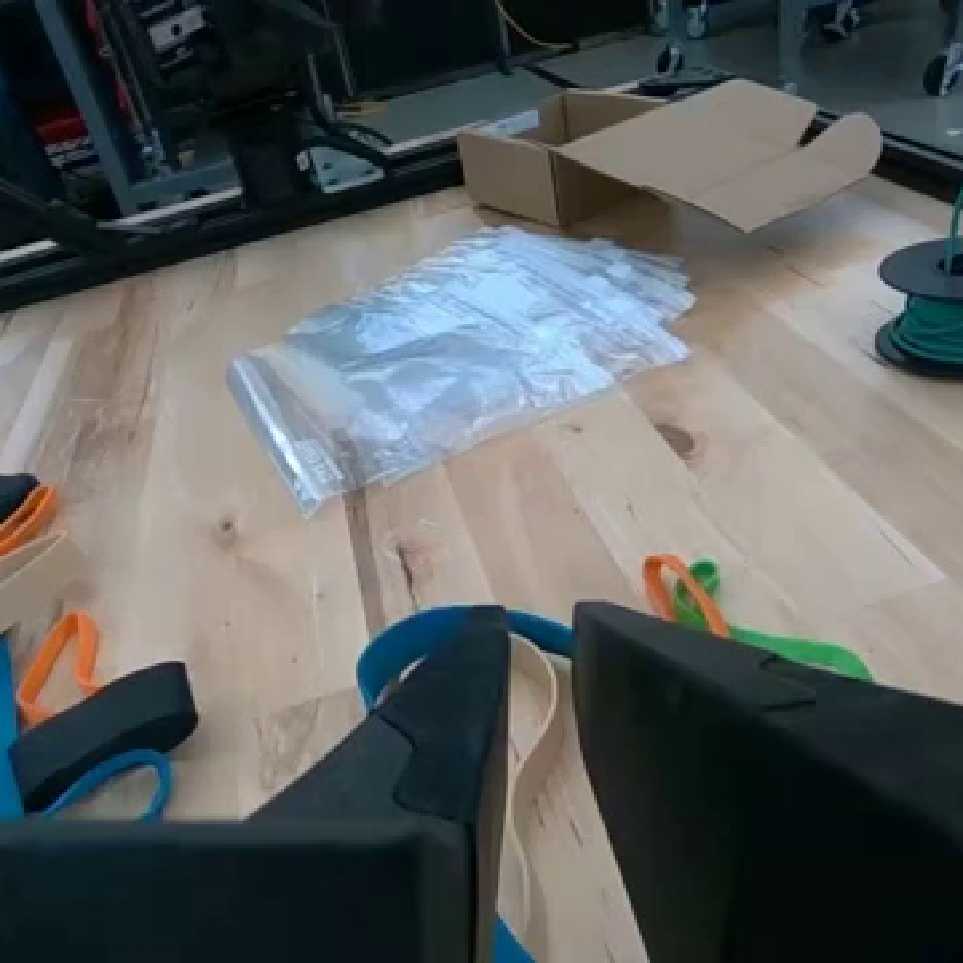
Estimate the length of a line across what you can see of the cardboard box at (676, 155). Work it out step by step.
True size ~ 26.2 cm
Opposite edges: (461, 155), (878, 155)
Apparent size = 878 - 461 = 417 px
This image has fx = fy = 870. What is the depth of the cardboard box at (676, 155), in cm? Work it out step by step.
Depth = focal length * true size / apparent size = 870 * 26.2 / 417 = 54.7 cm
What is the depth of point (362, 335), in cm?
48.1
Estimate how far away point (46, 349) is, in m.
0.581
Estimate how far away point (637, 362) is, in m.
0.400
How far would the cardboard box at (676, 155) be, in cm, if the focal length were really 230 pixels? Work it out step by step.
Depth = focal length * true size / apparent size = 230 * 26.2 / 417 = 14.5 cm
